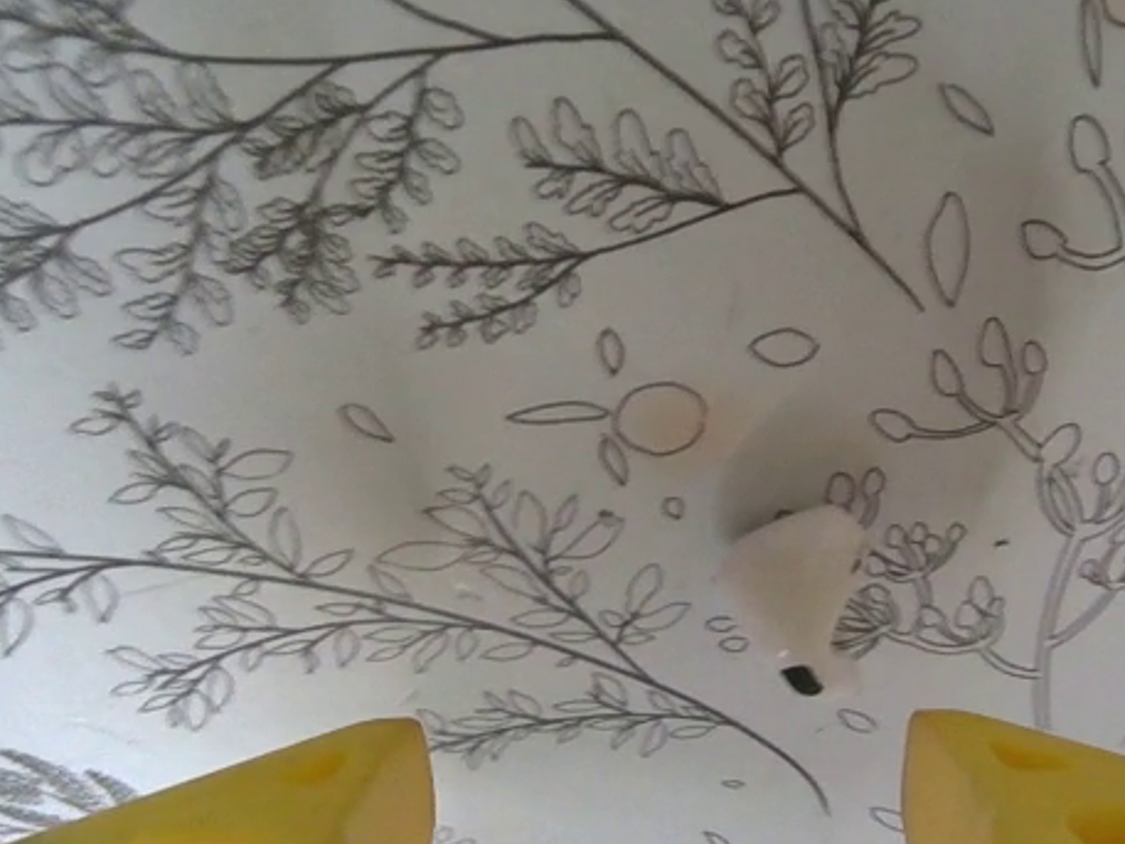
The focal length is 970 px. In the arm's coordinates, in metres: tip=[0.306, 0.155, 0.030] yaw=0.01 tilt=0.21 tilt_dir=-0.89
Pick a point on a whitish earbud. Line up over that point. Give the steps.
Whitish earbud: at (788, 577)
Going straight down, the gripper lands at: (643, 608)
Gap right in the picture: about 0.016 m
Gap up in the picture: about 0.006 m
Picture right, in the arm's axes = (cos(yaw), sin(yaw)) = (cos(0.01), sin(0.01)) = (1.000, 0.010)
Picture up, in the arm's axes = (-sin(yaw), cos(yaw)) = (-0.010, 1.000)
Move = gap right * picture right + gap up * picture up = 0.016 * (1.000, 0.010) + 0.006 * (-0.010, 1.000) = (0.016, 0.006) m
Target = tip + move = (0.306, 0.155) + (0.016, 0.006) = (0.322, 0.161) m
Distance to move = sqrt(0.016^2 + 0.006^2) = 0.017 m
Lined up to begin with (within 0.02 m)? 0.017 < 0.02, so yes
